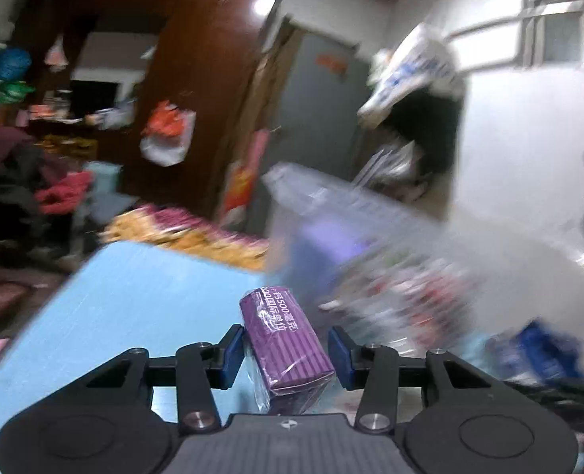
the blue table at <135, 293> z distance from camera: 0.23 m
range to point <257, 43>: 1.94 m
point <177, 240> camera distance: 0.97 m
farther one between point <56, 323> and point <183, 183>: Point <183, 183>
viewer distance to point <61, 118>: 1.87 m
camera-to-point <346, 52> distance: 2.28 m
point <243, 213> camera distance: 2.52 m
